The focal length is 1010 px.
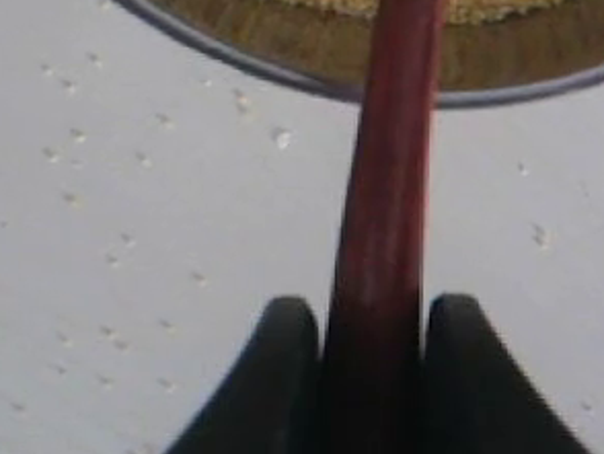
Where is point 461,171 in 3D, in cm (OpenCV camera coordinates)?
(3.5, -1.2, 21.8)

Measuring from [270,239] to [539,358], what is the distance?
0.071m

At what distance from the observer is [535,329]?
0.239 m

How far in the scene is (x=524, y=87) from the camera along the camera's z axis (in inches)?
5.66

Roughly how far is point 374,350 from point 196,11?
0.195 ft

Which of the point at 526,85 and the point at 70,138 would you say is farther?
the point at 70,138

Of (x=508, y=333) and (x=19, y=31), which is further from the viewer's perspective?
(x=508, y=333)

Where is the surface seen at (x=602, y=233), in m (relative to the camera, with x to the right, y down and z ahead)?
(0.068, 0.002, 0.226)

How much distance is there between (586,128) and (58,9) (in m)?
0.112

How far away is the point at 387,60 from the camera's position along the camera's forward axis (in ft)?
0.361

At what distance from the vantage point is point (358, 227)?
0.109 meters

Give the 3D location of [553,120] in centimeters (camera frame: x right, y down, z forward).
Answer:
(5.4, -2.3, 21.2)

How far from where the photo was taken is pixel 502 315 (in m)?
0.237

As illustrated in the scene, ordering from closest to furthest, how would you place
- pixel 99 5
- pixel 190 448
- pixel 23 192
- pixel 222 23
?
1. pixel 190 448
2. pixel 222 23
3. pixel 99 5
4. pixel 23 192

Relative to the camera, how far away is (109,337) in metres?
0.241

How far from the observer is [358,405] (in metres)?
0.108

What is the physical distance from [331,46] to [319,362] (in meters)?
0.060

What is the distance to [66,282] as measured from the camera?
23.4 centimetres

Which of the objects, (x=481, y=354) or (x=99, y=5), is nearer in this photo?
(x=481, y=354)

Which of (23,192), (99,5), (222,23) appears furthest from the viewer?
(23,192)

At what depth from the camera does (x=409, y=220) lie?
0.109 meters

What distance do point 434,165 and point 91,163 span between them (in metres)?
0.073

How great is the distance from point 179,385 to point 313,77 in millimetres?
124
